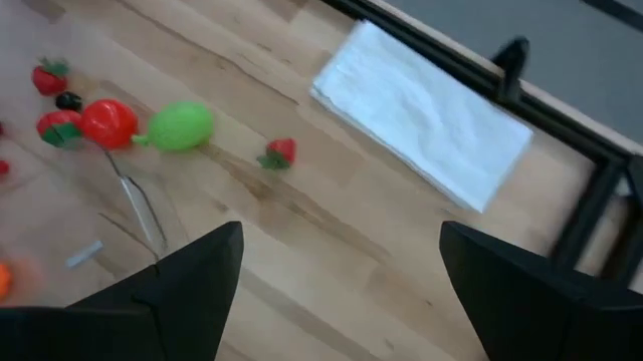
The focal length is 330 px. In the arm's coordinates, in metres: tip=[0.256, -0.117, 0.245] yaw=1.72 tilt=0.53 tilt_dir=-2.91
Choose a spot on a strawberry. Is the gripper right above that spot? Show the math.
Strawberry: at (277, 159)
Spot straight below the gripper: (340, 235)
Gap right in the image ≈ -0.067 m
Gap up in the image ≈ 0.080 m
Image right, in the arm's axes = (cos(yaw), sin(yaw)) = (cos(1.72), sin(1.72)) = (-0.149, 0.989)
Image up, in the arm's axes = (-sin(yaw), cos(yaw)) = (-0.989, -0.149)
Move = gap right × image right + gap up × image up = -0.067 × (-0.149, 0.989) + 0.080 × (-0.989, -0.149) = (-0.069, -0.078) m
Target = tip + move = (0.256, -0.117) + (-0.069, -0.078) = (0.187, -0.195) m
Distance to move = √((-0.069)² + (-0.078)²) = 0.104 m
Lined up (within 0.02 m)? 0.104 ≥ 0.02, so no
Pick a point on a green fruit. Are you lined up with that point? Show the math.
Green fruit: at (182, 124)
Spot straight below the gripper: (340, 235)
Gap right in the image ≈ -0.164 m
Gap up in the image ≈ 0.114 m
Image right, in the arm's axes = (cos(yaw), sin(yaw)) = (cos(1.72), sin(1.72)) = (-0.149, 0.989)
Image up, in the arm's axes = (-sin(yaw), cos(yaw)) = (-0.989, -0.149)
Move = gap right × image right + gap up × image up = -0.164 × (-0.149, 0.989) + 0.114 × (-0.989, -0.149) = (-0.088, -0.179) m
Target = tip + move = (0.256, -0.117) + (-0.088, -0.179) = (0.168, -0.296) m
Distance to move = √((-0.088)² + (-0.179)²) = 0.199 m
Lined up (within 0.02 m)? 0.199 ≥ 0.02, so no
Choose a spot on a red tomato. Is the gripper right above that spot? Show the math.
Red tomato: at (108, 124)
Spot straight below the gripper: (340, 235)
Gap right in the image ≈ -0.246 m
Gap up in the image ≈ 0.115 m
Image right, in the arm's axes = (cos(yaw), sin(yaw)) = (cos(1.72), sin(1.72)) = (-0.149, 0.989)
Image up, in the arm's axes = (-sin(yaw), cos(yaw)) = (-0.989, -0.149)
Move = gap right × image right + gap up × image up = -0.246 × (-0.149, 0.989) + 0.115 × (-0.989, -0.149) = (-0.077, -0.260) m
Target = tip + move = (0.256, -0.117) + (-0.077, -0.260) = (0.179, -0.377) m
Distance to move = √((-0.077)² + (-0.260)²) = 0.271 m
Lined up (within 0.02 m)? 0.271 ≥ 0.02, so no
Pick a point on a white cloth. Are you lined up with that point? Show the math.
White cloth: at (456, 138)
Spot straight below the gripper: (340, 235)
Gap right in the image ≈ 0.133 m
Gap up in the image ≈ 0.109 m
Image right, in the arm's axes = (cos(yaw), sin(yaw)) = (cos(1.72), sin(1.72)) = (-0.149, 0.989)
Image up, in the arm's axes = (-sin(yaw), cos(yaw)) = (-0.989, -0.149)
Move = gap right × image right + gap up × image up = 0.133 × (-0.149, 0.989) + 0.109 × (-0.989, -0.149) = (-0.128, 0.115) m
Target = tip + move = (0.256, -0.117) + (-0.128, 0.115) = (0.128, -0.002) m
Distance to move = √((-0.128)² + 0.115²) = 0.172 m
Lined up (within 0.02 m)? 0.172 ≥ 0.02, so no
